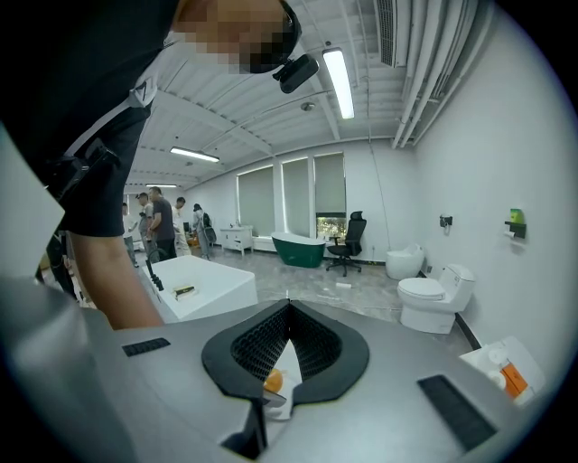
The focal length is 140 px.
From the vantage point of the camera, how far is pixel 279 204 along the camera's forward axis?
11.811 ft

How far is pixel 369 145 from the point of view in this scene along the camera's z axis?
2.403 m

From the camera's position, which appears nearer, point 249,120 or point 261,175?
point 249,120

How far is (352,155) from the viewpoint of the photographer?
102.60 inches

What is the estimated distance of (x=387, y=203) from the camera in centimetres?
239.2

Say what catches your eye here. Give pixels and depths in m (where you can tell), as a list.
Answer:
- windows [294, 193]
- office chair [346, 241]: 2.304 m
- green bathtub [298, 250]: 2.666 m

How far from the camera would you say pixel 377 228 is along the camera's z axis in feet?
8.353

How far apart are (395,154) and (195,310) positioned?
3.778 metres

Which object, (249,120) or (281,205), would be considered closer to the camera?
(249,120)

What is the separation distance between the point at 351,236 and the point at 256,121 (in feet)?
9.186

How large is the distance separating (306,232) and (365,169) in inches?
78.05

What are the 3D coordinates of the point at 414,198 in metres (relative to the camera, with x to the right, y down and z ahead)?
(2.452, -0.670, 2.113)

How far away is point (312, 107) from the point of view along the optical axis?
1376mm

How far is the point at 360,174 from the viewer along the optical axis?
2590 millimetres

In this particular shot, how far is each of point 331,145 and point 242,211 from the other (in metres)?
3.218

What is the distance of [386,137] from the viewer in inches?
87.07

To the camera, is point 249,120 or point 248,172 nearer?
point 249,120

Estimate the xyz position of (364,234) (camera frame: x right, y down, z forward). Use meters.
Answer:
(1.569, 0.051, 2.683)
